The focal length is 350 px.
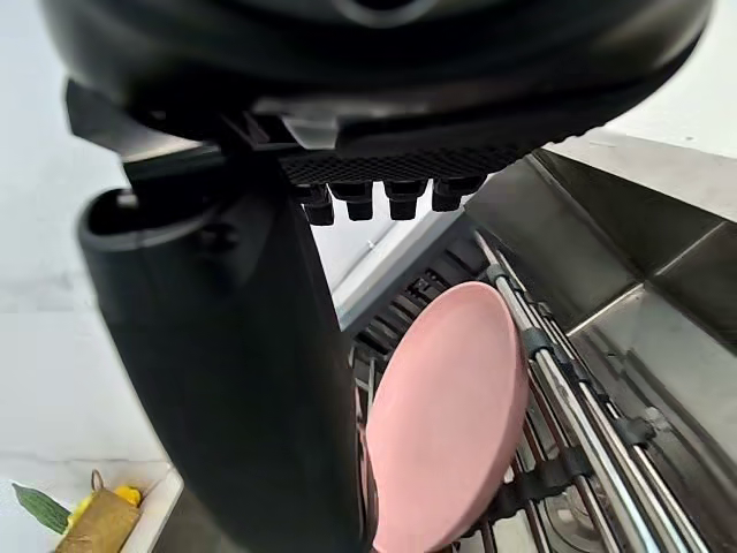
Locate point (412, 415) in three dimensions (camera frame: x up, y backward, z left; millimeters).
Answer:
(-109, -282, -30)

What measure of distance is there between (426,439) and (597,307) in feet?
0.787

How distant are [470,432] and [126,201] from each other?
20.5 cm

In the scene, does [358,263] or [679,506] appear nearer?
[679,506]

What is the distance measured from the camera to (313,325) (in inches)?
2.46

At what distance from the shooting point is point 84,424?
71.0cm

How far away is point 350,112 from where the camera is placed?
49 millimetres

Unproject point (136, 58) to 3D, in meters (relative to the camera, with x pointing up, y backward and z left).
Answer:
(0.026, -0.041, 0.028)

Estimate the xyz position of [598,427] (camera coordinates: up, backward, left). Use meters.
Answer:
(-0.063, -0.149, -0.095)

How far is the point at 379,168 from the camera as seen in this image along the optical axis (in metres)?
0.071

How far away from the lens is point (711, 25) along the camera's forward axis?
0.611 ft

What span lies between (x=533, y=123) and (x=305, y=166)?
0.040m

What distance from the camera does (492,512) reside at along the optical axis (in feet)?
0.583

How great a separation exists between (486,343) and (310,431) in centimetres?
18.0

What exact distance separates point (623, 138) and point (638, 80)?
171 millimetres

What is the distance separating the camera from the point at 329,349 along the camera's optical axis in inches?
2.70

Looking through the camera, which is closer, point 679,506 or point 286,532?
point 286,532

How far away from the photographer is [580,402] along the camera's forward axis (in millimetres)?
159

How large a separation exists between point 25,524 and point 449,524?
4.010 feet

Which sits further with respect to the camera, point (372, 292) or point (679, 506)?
point (372, 292)

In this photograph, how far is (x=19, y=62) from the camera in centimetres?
41.9

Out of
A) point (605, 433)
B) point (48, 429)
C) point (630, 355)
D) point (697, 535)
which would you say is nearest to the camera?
point (697, 535)

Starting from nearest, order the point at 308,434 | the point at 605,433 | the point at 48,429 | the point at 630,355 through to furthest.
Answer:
the point at 308,434, the point at 605,433, the point at 630,355, the point at 48,429
